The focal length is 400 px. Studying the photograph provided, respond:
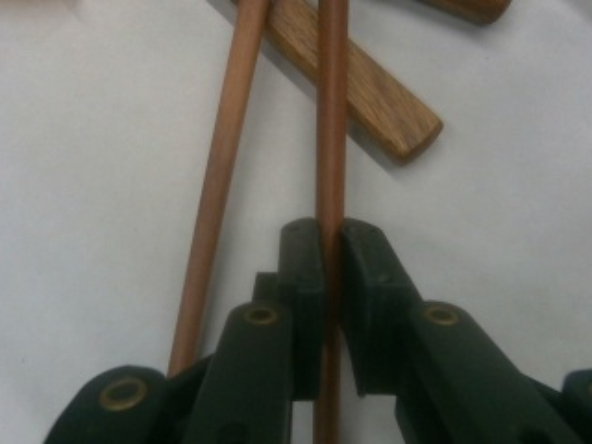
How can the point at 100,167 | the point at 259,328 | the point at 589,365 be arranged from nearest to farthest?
the point at 259,328, the point at 589,365, the point at 100,167

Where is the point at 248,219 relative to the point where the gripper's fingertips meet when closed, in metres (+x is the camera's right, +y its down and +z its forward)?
(-0.021, -0.007, 0.004)

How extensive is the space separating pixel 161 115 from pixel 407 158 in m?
0.07

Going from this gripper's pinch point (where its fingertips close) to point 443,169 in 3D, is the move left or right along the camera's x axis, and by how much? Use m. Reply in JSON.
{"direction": "right", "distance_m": 0.034}

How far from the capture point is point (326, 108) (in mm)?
93

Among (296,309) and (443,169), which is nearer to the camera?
(296,309)

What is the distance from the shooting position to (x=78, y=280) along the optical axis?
0.12m

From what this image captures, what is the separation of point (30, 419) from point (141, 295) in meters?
0.05

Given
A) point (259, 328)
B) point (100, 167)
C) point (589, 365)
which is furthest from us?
point (100, 167)

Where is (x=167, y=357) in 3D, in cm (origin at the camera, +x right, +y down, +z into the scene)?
(-3.7, 3.9, 11.4)

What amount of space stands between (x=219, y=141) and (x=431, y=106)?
6.1cm

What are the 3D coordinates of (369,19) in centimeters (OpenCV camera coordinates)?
(2.2, -6.1, 12.1)

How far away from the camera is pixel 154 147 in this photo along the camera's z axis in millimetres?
123

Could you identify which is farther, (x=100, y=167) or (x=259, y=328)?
(x=100, y=167)

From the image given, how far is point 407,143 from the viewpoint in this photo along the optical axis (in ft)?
0.34

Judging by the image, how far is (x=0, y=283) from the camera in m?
0.12

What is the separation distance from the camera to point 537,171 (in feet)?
0.36

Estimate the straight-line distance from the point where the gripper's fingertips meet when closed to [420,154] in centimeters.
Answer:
3.8

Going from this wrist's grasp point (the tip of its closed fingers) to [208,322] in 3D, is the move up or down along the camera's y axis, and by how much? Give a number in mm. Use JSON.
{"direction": "down", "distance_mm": 22}

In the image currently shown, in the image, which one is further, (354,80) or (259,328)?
(354,80)

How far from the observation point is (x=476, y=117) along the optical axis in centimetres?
11.4

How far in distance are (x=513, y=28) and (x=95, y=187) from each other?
0.436 ft

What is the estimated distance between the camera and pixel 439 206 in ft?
0.37

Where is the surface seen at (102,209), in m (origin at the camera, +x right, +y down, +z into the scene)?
(-0.059, -0.004, 0.122)

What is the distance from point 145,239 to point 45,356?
46 mm

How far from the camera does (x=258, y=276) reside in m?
0.08
